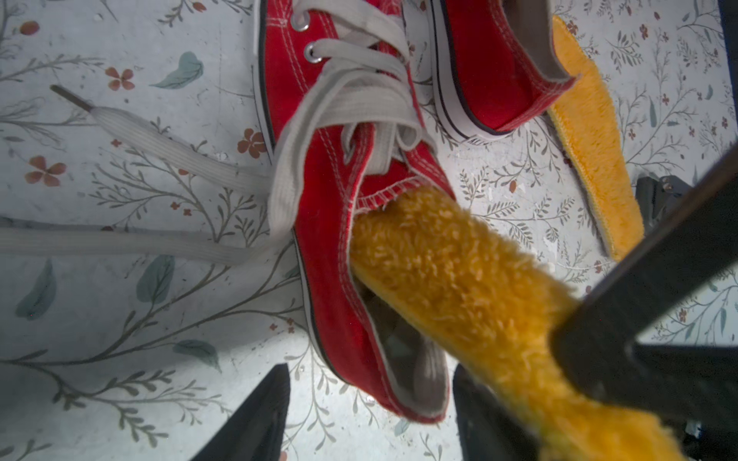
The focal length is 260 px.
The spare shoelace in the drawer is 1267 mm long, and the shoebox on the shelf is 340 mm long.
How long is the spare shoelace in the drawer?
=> 1267 mm
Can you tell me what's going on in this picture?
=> A dark gripper seems to be holding a fuzzy orange-yellow insole at the opening of a red canvas shoe with loose, pale laces. Part of a second red shoe and another fuzzy insole lie nearby. Everything rests on a pale, botanical-patterned surface.
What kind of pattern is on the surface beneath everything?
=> Leaves, vines and small flowers on white
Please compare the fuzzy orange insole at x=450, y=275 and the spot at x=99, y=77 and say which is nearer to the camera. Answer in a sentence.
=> Looking at the fuzzy orange insole at x=450, y=275 and the spot at x=99, y=77, the camera sits closer to the fuzzy orange insole at x=450, y=275.
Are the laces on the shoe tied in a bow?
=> No, they're loose.
